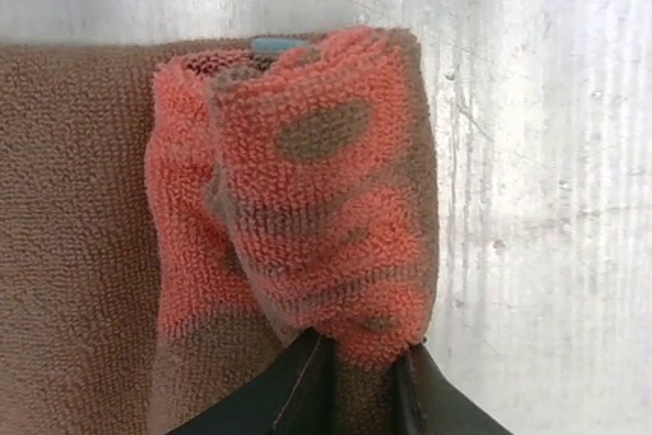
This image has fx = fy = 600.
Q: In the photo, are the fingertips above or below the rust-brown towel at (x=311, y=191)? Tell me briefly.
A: In the photo, the fingertips are below the rust-brown towel at (x=311, y=191).
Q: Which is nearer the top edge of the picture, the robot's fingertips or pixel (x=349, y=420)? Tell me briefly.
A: The robot's fingertips are nearer the top of the picture than pixel (x=349, y=420).
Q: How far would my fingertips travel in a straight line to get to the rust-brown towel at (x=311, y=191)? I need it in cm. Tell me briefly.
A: The gap from the gripper tips to the rust-brown towel at (x=311, y=191) is around 4.8 cm.
